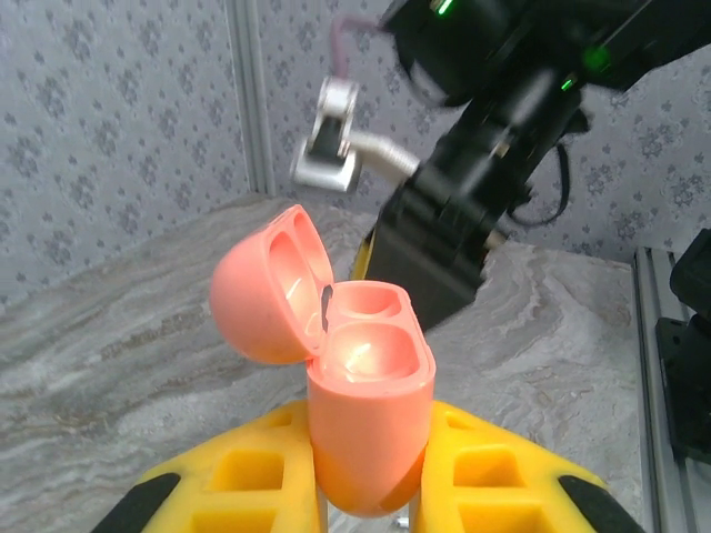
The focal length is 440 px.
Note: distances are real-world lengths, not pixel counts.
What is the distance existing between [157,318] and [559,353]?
1.512ft

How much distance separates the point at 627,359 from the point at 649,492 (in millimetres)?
157

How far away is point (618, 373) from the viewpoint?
435 mm

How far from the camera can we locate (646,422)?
385mm

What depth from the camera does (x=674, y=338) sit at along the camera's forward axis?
47.1cm

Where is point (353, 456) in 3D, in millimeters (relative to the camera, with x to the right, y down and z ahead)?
(-1, 29, 66)

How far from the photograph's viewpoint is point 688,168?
2.002 ft

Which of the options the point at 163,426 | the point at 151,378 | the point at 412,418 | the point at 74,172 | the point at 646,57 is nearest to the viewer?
the point at 412,418

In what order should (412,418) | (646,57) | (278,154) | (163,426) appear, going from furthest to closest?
(278,154)
(163,426)
(646,57)
(412,418)

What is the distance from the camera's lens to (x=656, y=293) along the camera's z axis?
56.5 cm

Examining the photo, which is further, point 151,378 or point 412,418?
point 151,378

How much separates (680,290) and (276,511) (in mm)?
436

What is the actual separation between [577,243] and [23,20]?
32.94 inches

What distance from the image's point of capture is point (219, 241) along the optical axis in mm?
705

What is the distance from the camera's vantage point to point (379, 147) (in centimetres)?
24.2

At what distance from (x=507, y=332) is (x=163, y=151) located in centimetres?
61.9

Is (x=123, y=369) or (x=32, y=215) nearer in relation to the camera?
(x=123, y=369)

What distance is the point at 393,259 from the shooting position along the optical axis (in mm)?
209

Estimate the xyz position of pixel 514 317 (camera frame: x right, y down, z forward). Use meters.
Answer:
(0.184, 0.060, 0.520)

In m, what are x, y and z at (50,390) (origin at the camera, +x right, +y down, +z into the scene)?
(-0.301, 0.119, 0.418)

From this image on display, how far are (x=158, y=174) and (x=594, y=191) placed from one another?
2.344 feet

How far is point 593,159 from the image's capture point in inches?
25.95

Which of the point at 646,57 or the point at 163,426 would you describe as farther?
the point at 163,426
